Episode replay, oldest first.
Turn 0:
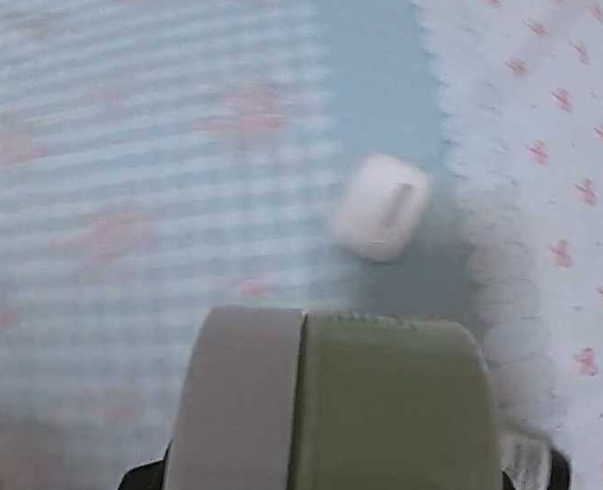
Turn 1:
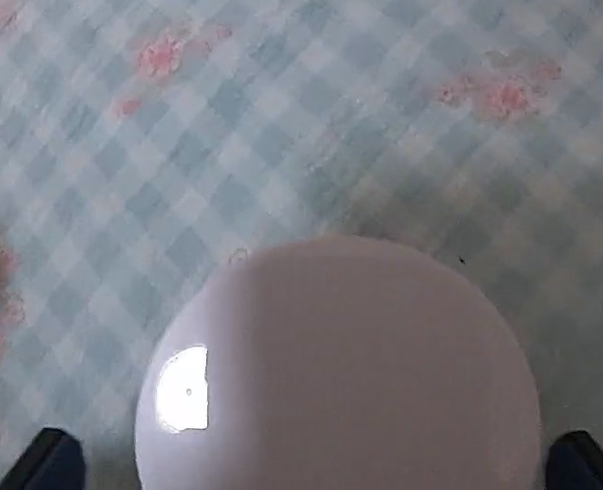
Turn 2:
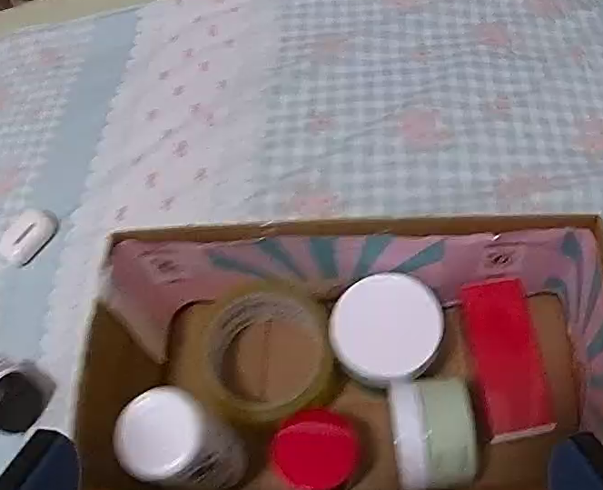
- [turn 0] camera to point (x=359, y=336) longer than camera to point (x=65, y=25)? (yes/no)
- no
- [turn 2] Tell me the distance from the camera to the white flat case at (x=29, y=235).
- The distance between the lens and the white flat case at (x=29, y=235) is 48 cm.
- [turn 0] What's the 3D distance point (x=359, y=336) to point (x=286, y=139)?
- Between point (x=359, y=336) and point (x=286, y=139), the distance is 24 cm.
